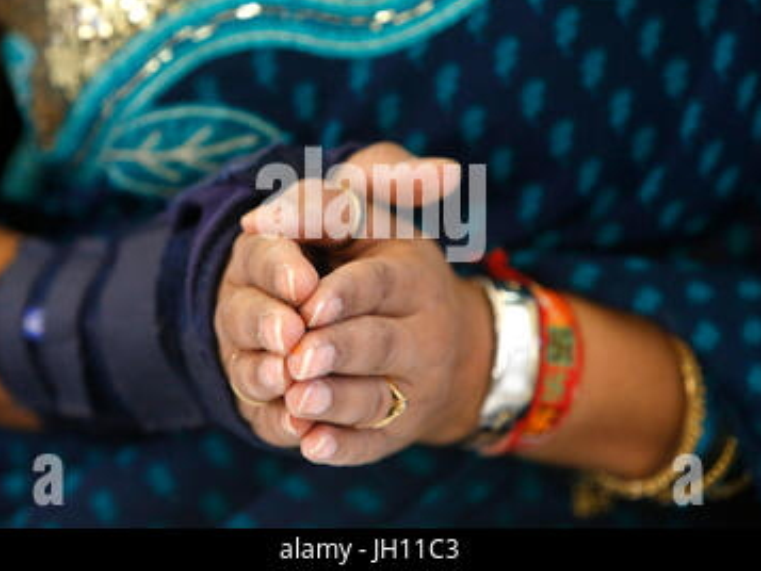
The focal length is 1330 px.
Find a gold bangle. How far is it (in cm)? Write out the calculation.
Position in the image: (685, 435)
Edges: (632, 499), (700, 367)
Size in the image = sqrt((700 - 632)**2 + (499 - 367)**2) = 148 px
Physical size ~ 5.3 cm
Depth = focal length * physical size / size in the image = 1330 * 5.3 / 148 = 47.6 cm
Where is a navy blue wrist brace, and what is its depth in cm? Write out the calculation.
Position in the image: (131, 316)
Edges: (20, 401), (352, 150)
Size in the image = sqrt((352 - 20)**2 + (401 - 150)**2) = 416 px
Physical size ~ 14.4 cm
Depth = focal length * physical size / size in the image = 1330 * 14.4 / 416 = 46.0 cm
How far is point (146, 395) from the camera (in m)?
0.461
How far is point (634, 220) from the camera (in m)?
0.487
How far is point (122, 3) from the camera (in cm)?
45.3
